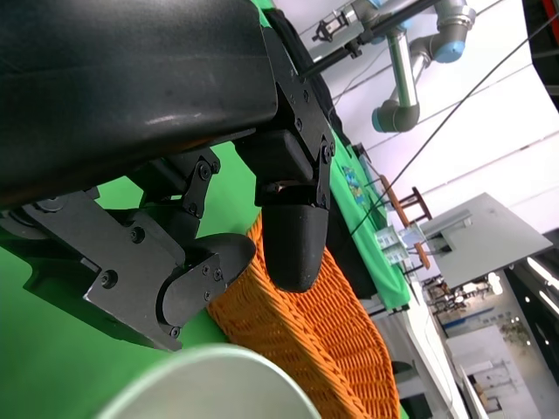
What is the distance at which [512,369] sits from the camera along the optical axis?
5030 millimetres

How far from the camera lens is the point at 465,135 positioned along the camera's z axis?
1.762 meters

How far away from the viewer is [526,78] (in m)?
1.672

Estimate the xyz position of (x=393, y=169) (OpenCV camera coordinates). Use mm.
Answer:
(622, -233, 1960)

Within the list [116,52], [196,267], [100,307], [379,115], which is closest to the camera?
[116,52]

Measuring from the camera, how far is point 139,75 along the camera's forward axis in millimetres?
69

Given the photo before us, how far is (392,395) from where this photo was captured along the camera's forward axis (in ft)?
1.353

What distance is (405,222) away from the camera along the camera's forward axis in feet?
3.125

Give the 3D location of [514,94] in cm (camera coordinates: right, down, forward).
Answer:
(114.9, -58.0, 169.1)

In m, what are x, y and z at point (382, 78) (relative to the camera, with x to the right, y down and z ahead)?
(0.487, -0.660, 1.707)

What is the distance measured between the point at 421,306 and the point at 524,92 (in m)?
1.202

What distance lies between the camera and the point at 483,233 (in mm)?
1275

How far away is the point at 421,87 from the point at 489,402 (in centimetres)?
564.1

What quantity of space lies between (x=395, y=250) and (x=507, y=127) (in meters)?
1.254

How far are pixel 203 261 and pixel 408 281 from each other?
1.390 meters

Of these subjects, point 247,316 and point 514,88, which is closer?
point 247,316

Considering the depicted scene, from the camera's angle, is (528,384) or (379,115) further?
(528,384)

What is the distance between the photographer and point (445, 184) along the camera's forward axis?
1.851m

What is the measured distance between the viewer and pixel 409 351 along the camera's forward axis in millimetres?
1003

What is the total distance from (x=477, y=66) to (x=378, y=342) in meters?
1.693

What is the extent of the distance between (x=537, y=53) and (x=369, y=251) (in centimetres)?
377.4

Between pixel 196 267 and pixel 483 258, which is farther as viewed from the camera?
pixel 483 258

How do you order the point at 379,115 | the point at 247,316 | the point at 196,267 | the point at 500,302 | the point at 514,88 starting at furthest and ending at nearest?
the point at 500,302 > the point at 514,88 > the point at 379,115 > the point at 247,316 > the point at 196,267
